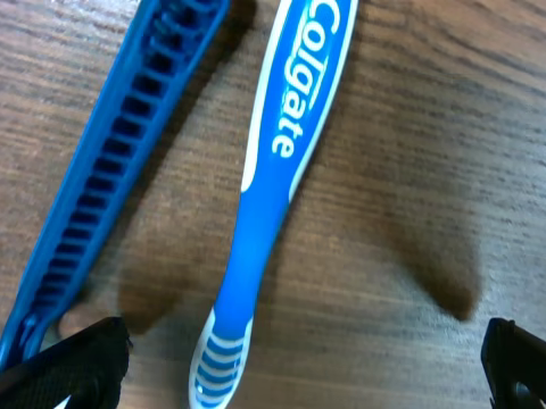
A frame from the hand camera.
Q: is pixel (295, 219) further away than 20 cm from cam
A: no
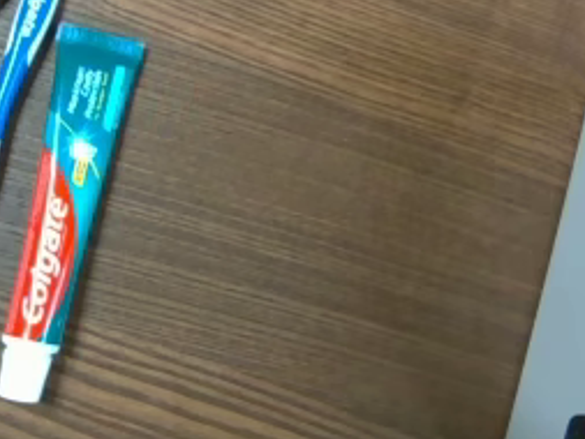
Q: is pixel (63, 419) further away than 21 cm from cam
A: yes
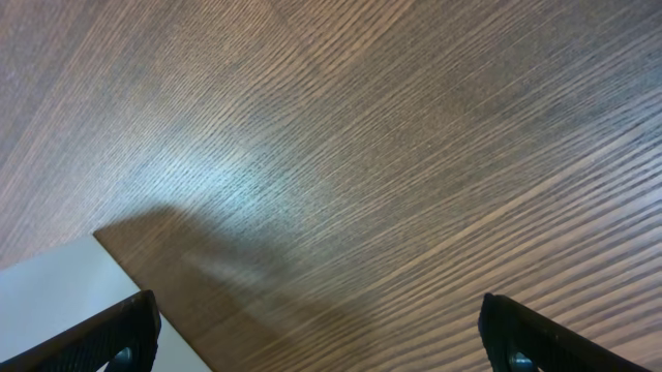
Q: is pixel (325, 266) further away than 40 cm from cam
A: no
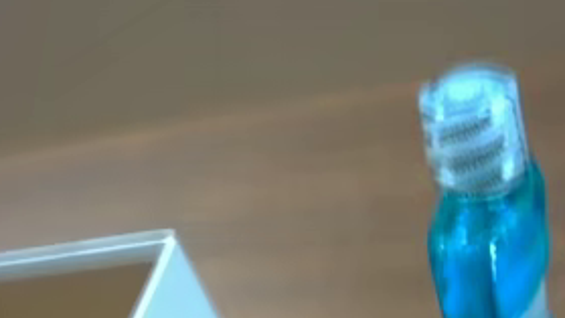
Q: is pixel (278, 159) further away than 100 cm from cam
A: no
